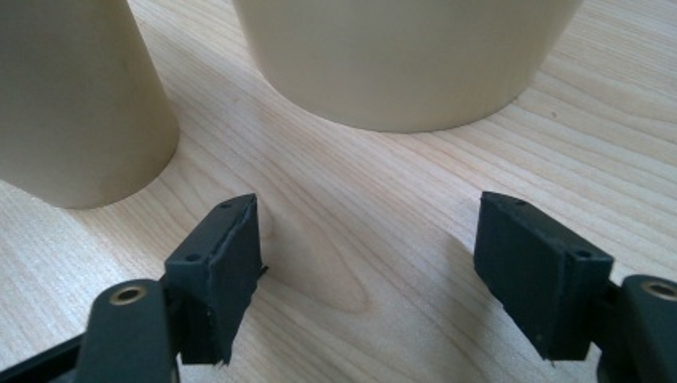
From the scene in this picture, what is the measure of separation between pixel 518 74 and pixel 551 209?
49 mm

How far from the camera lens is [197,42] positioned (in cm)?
16.0

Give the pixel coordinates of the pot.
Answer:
[407, 55]

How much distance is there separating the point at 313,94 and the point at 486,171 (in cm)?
6.8

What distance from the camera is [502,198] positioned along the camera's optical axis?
0.282ft

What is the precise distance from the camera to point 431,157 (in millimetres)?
127

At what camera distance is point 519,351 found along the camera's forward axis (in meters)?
0.094

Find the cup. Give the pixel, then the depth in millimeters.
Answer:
(75, 102), 86 millimeters

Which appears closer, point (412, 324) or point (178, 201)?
point (412, 324)

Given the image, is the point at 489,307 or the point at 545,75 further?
the point at 545,75

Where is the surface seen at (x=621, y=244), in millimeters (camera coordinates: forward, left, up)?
(109, -90, -17)

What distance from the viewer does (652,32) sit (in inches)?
6.32

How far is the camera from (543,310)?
0.220 feet

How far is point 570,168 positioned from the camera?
124 mm

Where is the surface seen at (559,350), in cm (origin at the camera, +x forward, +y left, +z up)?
(6.6, -4.2, -3.0)

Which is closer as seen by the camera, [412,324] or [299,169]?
[412,324]

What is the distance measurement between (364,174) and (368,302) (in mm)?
44

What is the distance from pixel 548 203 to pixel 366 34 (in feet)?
0.269

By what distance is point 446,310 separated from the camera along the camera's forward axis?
0.100m
